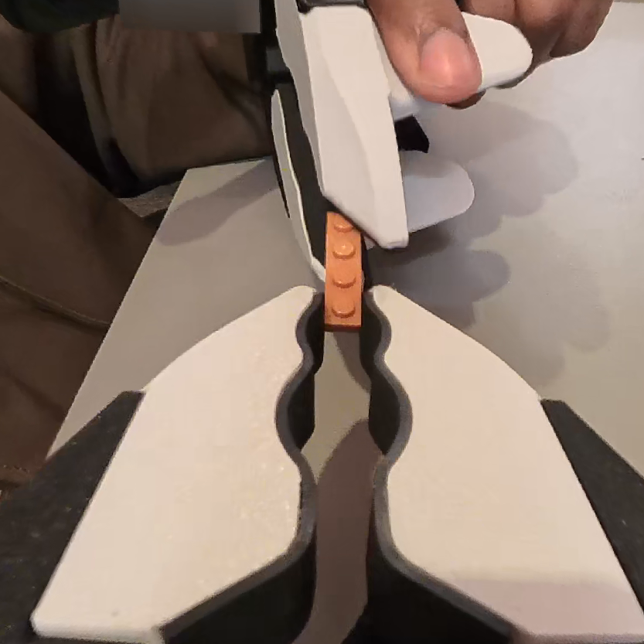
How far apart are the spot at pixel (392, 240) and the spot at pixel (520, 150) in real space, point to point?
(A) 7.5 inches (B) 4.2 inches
(A) 7.5 inches

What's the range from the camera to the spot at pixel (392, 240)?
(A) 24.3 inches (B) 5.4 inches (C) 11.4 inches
(B) 5.4 inches

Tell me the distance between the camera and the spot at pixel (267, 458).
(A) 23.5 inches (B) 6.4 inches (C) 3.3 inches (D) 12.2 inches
(C) 3.3 inches

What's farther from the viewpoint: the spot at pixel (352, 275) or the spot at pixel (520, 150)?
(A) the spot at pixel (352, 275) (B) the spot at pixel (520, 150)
(B) the spot at pixel (520, 150)

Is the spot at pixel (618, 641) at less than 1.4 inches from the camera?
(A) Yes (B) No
(B) No

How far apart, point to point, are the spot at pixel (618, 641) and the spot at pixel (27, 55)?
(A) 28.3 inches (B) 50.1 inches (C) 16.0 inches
(C) 16.0 inches

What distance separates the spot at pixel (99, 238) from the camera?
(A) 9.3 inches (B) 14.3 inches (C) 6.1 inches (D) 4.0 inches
(B) 14.3 inches

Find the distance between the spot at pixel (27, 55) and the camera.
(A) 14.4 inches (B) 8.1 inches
(A) 14.4 inches

